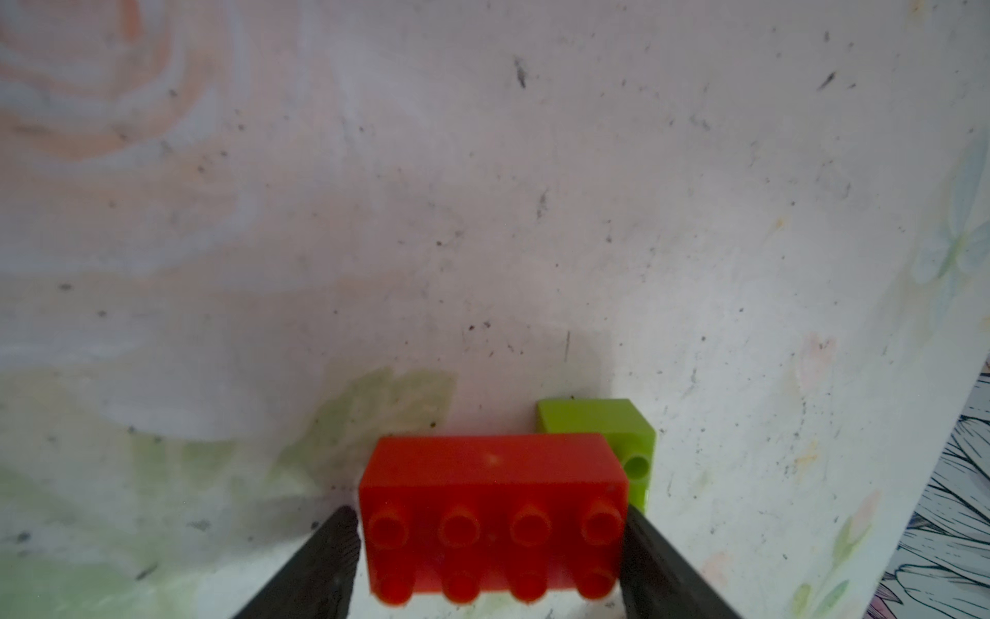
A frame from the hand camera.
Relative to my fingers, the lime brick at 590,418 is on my right.
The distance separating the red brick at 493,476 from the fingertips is 0.020 metres.
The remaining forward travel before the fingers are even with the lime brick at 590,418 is 0.025 metres.
